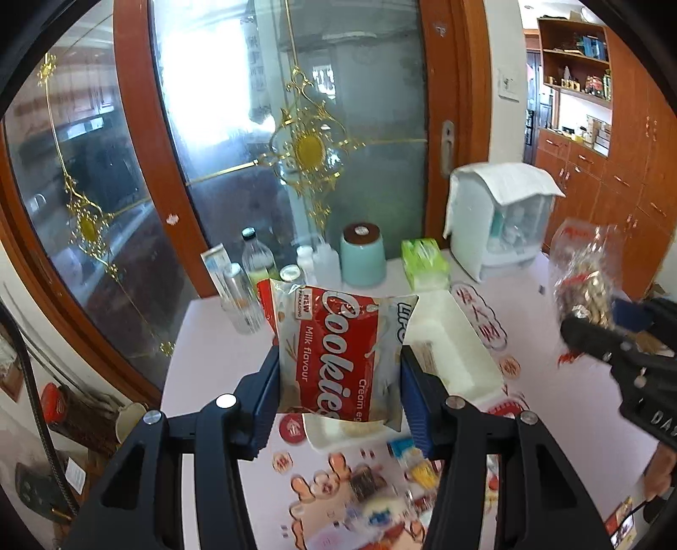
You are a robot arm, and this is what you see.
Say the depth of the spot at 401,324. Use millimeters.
Roughly 112 millimeters
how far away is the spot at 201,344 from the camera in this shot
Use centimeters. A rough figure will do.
Roughly 56 centimeters
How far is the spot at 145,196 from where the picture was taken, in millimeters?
Roughly 513 millimeters
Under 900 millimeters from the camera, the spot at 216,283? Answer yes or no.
Yes
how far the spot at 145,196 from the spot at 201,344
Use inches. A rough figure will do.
Roughly 16 inches
